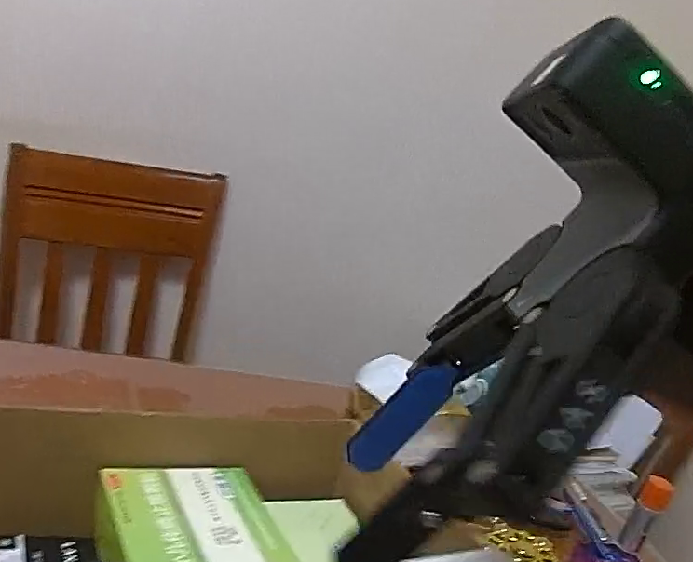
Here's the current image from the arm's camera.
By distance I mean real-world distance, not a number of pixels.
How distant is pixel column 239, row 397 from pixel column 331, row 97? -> around 736 mm
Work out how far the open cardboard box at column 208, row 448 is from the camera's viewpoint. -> around 407 mm
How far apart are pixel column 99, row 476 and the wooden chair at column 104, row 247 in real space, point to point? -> around 835 mm
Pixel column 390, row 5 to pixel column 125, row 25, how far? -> around 474 mm
